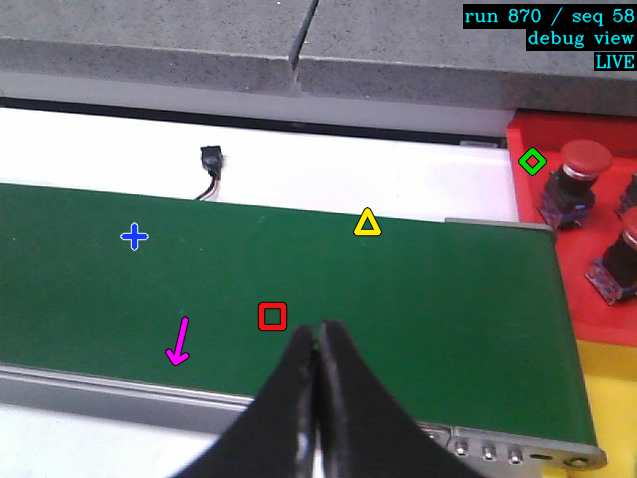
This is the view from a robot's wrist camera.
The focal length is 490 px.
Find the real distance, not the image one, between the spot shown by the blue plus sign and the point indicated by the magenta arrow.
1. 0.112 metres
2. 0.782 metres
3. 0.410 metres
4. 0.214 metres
1.
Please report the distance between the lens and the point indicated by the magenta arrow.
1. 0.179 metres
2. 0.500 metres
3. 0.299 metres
3.
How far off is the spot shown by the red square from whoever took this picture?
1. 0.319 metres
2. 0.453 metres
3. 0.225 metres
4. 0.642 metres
1.
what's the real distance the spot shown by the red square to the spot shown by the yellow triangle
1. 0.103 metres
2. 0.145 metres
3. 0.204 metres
1.
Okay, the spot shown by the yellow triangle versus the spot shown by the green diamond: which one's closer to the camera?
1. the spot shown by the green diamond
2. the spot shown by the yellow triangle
2.
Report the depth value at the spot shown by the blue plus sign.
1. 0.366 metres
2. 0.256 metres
1.
